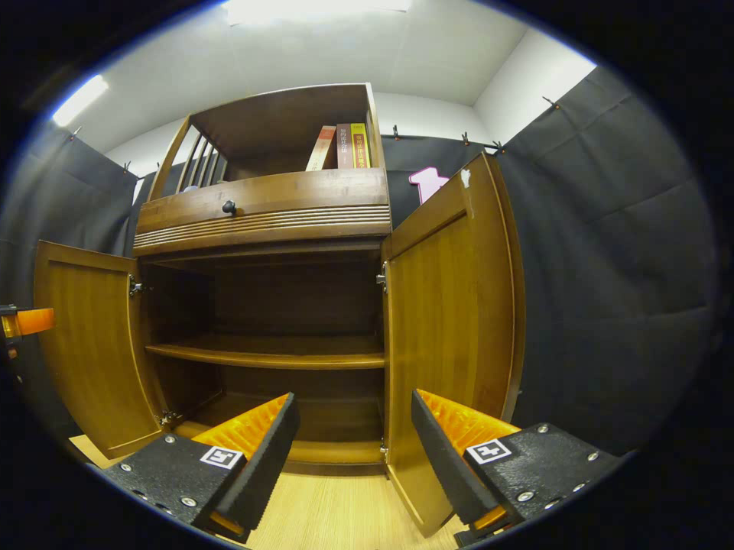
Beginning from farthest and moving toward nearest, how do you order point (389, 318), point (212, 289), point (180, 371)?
point (212, 289) → point (180, 371) → point (389, 318)

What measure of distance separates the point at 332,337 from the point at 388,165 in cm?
92.0

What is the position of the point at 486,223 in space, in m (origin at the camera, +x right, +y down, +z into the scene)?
(0.076, -0.037, 0.139)

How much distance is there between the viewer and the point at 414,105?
1.79m

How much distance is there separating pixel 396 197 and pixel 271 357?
903 millimetres

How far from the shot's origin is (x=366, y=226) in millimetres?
399

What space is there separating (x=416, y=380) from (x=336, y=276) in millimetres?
579

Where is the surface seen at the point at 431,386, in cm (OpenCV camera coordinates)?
(7.1, 13.2, 22.8)

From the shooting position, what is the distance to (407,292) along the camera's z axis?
0.32 metres

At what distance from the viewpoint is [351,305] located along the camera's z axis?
2.630 feet

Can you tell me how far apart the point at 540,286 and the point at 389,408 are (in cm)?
89.1

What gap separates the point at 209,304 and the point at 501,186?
35.53 inches

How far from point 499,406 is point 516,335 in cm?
5.3

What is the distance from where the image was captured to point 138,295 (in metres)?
0.38

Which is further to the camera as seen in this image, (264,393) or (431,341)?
(264,393)

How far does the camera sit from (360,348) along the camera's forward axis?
0.53 metres

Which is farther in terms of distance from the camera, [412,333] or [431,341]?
[412,333]

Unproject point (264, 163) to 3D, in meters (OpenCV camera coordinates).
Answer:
(-0.415, -0.530, 0.854)

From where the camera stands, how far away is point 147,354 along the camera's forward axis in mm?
383

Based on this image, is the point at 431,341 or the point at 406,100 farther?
the point at 406,100

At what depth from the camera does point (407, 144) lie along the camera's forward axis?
1112 mm

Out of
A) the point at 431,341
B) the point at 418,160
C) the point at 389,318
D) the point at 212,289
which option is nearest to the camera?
the point at 431,341

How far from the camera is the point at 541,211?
85.3cm
